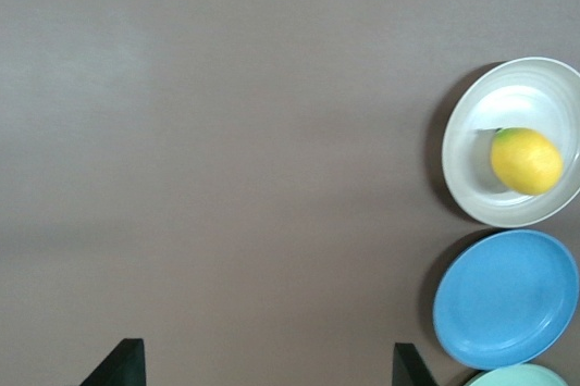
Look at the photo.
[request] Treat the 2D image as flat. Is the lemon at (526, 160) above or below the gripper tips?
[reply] The lemon at (526, 160) appears above the gripper tips in the 2D image.
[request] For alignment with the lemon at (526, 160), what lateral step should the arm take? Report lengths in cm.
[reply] Something like 25.7 cm right.
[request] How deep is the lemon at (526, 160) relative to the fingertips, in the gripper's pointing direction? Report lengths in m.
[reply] I'd say 0.296 m.
